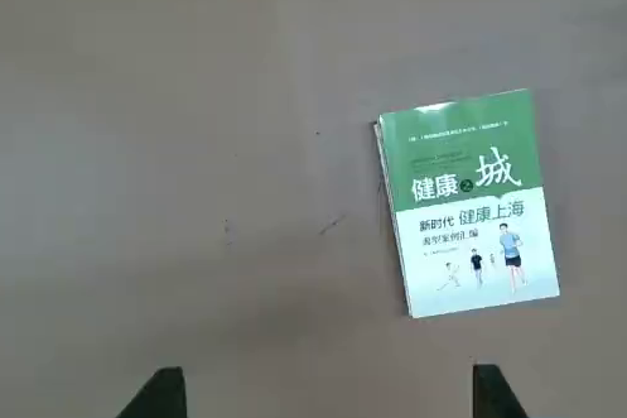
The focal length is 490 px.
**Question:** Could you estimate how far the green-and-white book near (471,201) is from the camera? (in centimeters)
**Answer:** 56.1 centimeters

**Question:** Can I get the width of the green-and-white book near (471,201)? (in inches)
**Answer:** 6.9 inches

